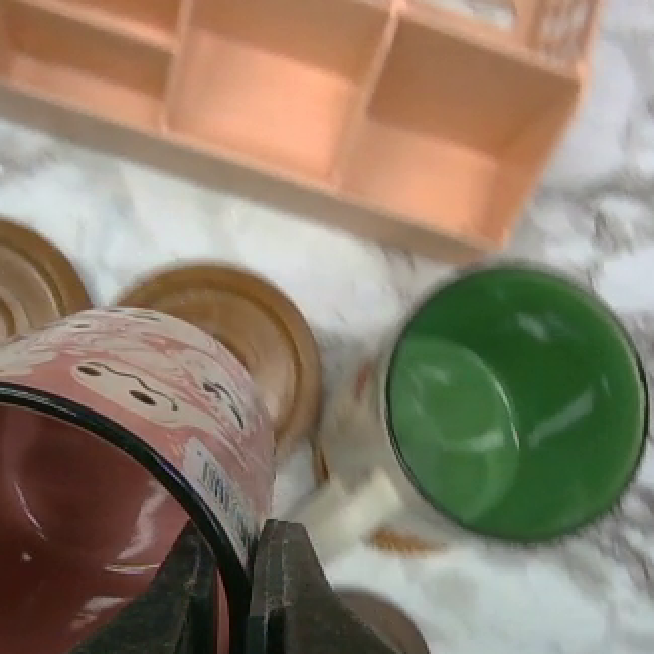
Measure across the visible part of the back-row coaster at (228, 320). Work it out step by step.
Physical size ≈ 9.7 cm
Opposite edges: (169, 267), (318, 409)
Size in the image = sqrt((318 - 169)^2 + (409 - 267)^2) = 206 px
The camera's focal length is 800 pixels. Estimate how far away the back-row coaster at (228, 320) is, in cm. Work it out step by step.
Distance from the camera = focal length * physical size / size in the image = 800 * 9.7 / 206 = 37.7 cm
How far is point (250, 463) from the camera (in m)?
0.157
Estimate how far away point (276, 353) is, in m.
0.379
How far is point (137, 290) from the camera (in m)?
0.372
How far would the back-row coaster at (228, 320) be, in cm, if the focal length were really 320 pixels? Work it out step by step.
Distance from the camera = focal length * physical size / size in the image = 320 * 9.7 / 206 = 15.1 cm
